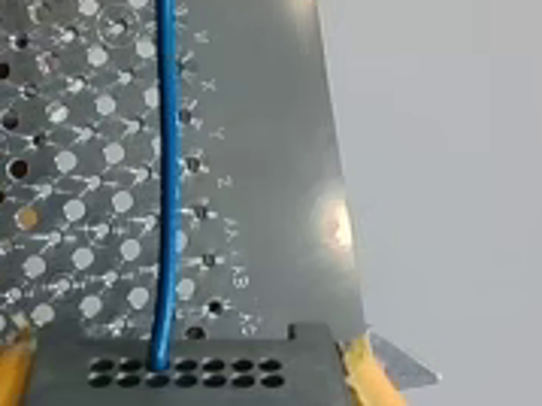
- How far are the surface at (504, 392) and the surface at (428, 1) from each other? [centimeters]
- It's about 17.6cm.
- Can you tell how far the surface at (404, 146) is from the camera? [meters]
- About 0.408m.
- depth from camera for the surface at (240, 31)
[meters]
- The camera is 0.377m from the surface at (240, 31).
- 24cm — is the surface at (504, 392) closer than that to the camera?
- no
